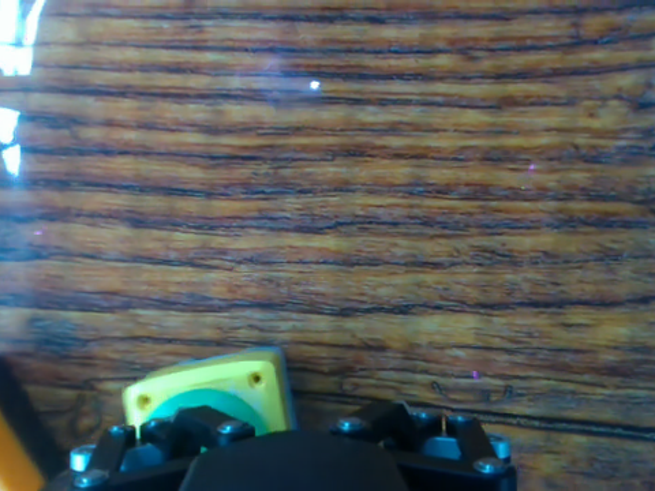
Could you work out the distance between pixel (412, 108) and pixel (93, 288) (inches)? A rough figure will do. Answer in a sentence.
The actual distance between pixel (412, 108) and pixel (93, 288) is close to 8 in.

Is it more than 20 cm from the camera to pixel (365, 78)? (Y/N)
Y

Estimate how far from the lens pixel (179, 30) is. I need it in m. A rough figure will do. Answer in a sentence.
The depth of pixel (179, 30) is 0.36 m.

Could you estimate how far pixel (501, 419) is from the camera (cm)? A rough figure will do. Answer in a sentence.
The distance between the lens and pixel (501, 419) is 34 cm.

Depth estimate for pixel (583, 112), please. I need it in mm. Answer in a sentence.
Seen from the camera, pixel (583, 112) lies at a depth of 350 mm.

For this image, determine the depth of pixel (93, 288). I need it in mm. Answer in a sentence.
Measured from the camera, pixel (93, 288) is 350 mm away.

